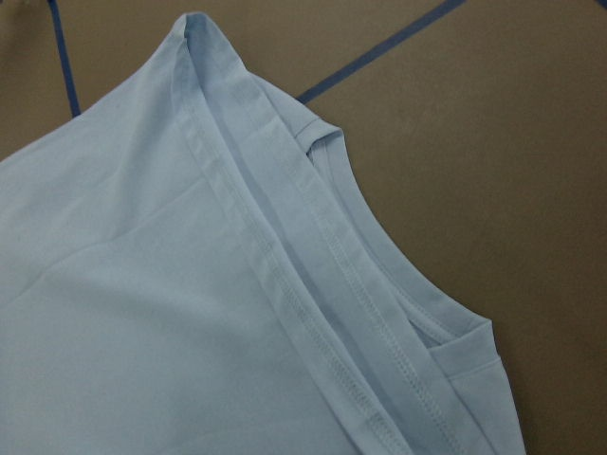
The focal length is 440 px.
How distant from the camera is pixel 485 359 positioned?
23.3 centimetres

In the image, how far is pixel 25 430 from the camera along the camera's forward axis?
0.325m

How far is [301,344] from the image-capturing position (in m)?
0.270

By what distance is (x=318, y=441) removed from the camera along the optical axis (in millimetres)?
249

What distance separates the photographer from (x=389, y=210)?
0.922 feet

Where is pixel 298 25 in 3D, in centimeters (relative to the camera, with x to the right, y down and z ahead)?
(-0.5, -16.7, 36.3)

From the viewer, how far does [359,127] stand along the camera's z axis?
12.18 inches

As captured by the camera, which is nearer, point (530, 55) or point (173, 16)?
point (530, 55)

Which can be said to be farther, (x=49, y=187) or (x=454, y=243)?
(x=49, y=187)

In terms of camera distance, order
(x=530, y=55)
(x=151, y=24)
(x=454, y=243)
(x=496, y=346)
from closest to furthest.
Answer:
(x=496, y=346) → (x=454, y=243) → (x=530, y=55) → (x=151, y=24)

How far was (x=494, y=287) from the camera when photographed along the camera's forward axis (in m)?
0.244

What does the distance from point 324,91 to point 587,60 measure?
17.0cm

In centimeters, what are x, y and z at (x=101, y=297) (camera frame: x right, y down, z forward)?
(-15.8, 5.5, 33.9)

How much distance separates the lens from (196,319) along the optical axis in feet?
0.993

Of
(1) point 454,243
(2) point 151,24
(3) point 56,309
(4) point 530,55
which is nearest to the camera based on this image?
(1) point 454,243

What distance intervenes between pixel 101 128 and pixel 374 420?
346 millimetres

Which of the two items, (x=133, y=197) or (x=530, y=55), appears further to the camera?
(x=133, y=197)

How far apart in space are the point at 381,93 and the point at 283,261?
0.138 meters

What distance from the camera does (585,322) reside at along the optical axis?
22.3cm

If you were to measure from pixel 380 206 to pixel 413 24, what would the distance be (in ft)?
0.472

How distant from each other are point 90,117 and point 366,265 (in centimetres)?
31.4

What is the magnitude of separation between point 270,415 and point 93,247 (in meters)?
0.204

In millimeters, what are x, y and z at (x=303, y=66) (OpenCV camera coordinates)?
(-1, -126, 347)
